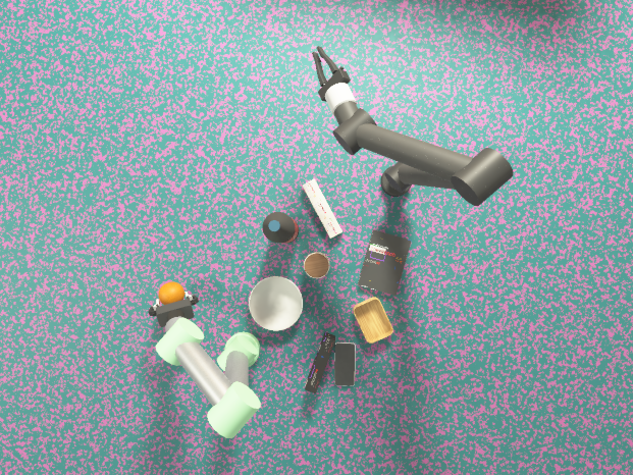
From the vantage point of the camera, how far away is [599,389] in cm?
139.1

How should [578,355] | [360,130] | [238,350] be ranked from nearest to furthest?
[360,130] → [238,350] → [578,355]

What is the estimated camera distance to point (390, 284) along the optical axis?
4.581 feet

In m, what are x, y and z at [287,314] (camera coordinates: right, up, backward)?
(-0.096, -0.259, -1.416)

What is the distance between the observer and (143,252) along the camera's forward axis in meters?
1.445

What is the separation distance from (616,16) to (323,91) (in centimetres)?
110.3

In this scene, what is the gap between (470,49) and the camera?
1.427 m

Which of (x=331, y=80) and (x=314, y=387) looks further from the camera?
(x=314, y=387)

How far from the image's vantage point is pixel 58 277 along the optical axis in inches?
57.15

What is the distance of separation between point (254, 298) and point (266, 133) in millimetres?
562

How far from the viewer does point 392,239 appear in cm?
139.9

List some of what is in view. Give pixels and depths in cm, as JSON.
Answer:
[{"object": "book", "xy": [384, 262], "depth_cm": 139.9}, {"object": "tray", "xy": [372, 319], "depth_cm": 141.4}, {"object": "box", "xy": [320, 362], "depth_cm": 133.8}, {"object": "phone", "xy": [345, 364], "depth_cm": 140.9}]

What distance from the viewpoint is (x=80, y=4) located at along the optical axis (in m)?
1.470

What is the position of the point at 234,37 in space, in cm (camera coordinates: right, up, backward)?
(-28.0, 68.8, -145.1)

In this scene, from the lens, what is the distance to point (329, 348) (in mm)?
1338

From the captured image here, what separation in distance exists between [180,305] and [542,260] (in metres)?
1.177

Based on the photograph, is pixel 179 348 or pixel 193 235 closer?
pixel 179 348

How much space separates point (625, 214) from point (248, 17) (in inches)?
56.38
